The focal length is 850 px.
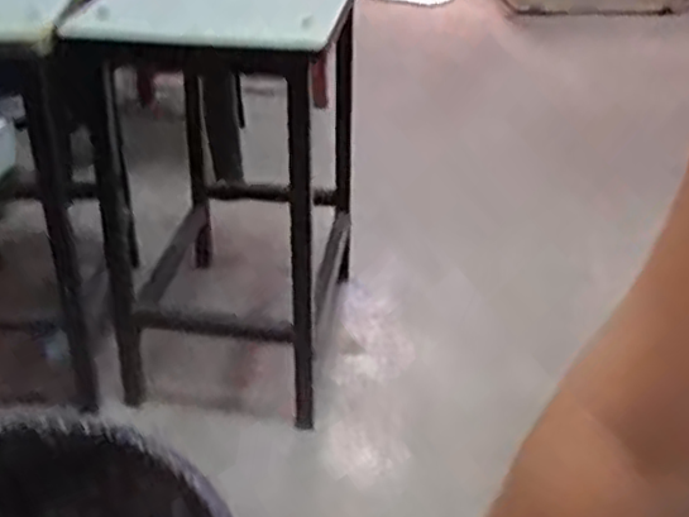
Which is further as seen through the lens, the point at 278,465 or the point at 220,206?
the point at 220,206

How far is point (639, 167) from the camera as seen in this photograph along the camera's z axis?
2.07 metres

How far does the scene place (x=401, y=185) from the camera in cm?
191.7

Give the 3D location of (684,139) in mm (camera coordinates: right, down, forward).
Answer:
(805, -282, 2095)

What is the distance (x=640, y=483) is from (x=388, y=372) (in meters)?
0.72

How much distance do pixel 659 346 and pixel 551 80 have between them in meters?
1.94

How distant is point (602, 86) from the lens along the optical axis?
215.1 cm

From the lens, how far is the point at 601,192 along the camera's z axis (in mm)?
2056

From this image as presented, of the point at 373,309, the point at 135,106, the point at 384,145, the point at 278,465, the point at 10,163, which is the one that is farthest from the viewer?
the point at 384,145

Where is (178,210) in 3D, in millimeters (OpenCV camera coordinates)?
(-294, -85, 1489)

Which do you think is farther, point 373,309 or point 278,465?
point 373,309

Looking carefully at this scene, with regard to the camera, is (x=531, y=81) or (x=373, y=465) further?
(x=531, y=81)

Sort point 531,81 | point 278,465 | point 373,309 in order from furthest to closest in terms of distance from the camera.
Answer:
point 531,81 > point 373,309 > point 278,465

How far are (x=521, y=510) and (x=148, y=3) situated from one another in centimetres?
63.7

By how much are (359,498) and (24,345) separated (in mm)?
427

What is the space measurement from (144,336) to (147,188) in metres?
0.47

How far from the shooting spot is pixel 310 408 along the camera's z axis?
0.95 meters

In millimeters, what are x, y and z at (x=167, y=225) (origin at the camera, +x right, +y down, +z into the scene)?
(-310, -58, 1466)

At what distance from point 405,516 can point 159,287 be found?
41.9 cm

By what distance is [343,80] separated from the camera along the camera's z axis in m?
1.01

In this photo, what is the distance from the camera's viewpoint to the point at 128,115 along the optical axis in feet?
4.99

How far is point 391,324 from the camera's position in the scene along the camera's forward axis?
1.10 metres

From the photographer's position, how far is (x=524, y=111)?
6.850ft
